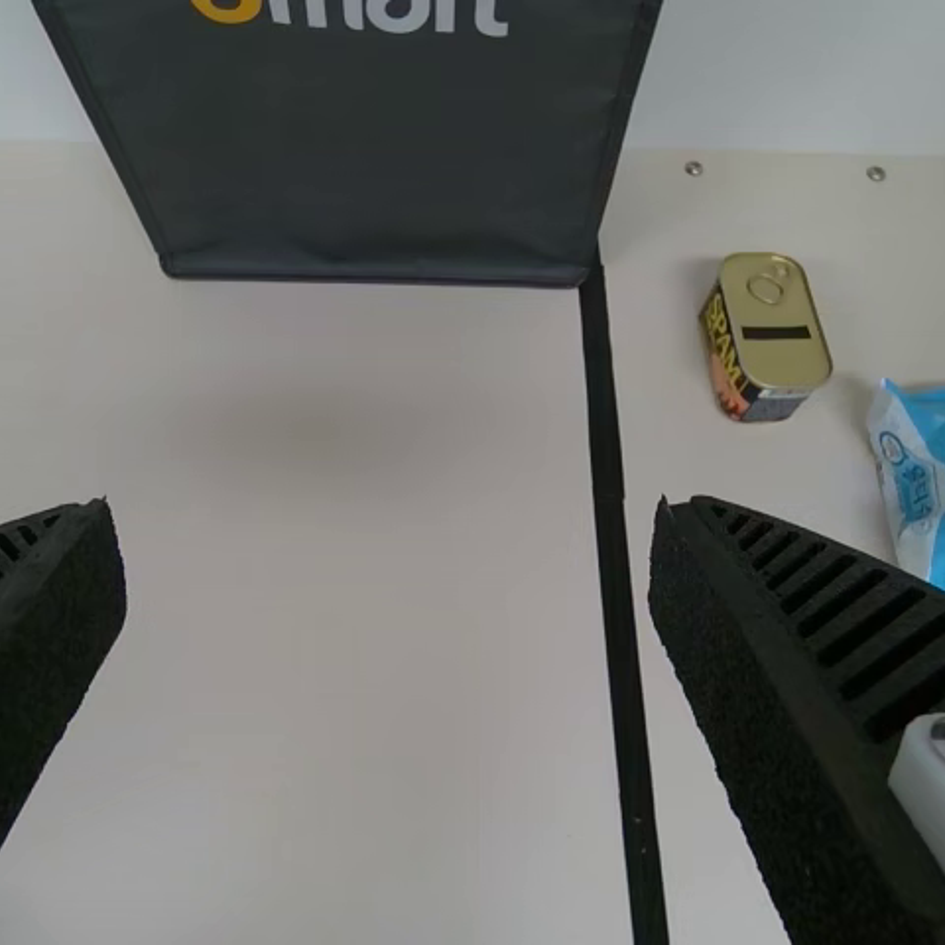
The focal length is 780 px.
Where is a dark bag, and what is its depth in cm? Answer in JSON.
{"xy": [365, 178], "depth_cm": 46.2}
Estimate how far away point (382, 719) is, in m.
0.417
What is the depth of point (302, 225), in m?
0.500
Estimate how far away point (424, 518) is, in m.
0.467
